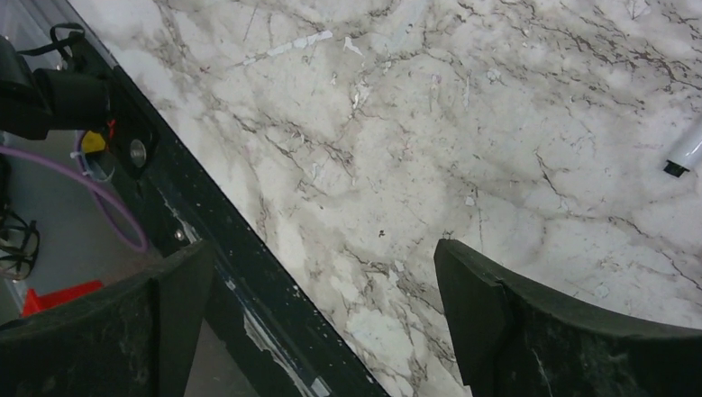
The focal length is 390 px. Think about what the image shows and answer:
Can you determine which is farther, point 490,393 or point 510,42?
point 510,42

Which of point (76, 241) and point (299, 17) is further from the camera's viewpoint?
point (76, 241)

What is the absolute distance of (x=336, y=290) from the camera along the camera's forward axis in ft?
0.996

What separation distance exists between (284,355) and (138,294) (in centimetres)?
27.7

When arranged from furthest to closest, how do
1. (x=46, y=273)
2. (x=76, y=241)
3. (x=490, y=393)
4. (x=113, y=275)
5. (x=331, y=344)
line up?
(x=46, y=273), (x=76, y=241), (x=113, y=275), (x=331, y=344), (x=490, y=393)

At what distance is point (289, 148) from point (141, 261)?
0.266m

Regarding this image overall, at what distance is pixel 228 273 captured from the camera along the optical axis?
37.1 cm

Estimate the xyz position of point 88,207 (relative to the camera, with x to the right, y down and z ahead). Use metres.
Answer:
(-0.344, 0.012, 0.501)

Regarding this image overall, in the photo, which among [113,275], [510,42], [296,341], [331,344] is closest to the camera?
[510,42]

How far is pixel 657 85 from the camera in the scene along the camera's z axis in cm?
18.3

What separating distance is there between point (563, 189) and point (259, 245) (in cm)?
24.0

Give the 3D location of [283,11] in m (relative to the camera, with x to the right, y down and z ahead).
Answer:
(-0.051, -0.141, 0.291)

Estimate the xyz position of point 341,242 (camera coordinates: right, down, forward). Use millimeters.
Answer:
(-8, 33, 294)

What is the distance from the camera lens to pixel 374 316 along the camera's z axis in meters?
0.288

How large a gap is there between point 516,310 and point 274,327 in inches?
11.69

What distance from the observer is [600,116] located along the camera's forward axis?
0.197m

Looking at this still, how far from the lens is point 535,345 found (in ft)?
0.251

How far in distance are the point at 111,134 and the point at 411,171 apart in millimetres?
359

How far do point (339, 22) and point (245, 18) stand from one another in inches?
3.63

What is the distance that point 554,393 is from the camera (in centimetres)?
7.0

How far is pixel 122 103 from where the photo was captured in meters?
0.413

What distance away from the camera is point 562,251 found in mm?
215

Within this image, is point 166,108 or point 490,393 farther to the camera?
point 166,108
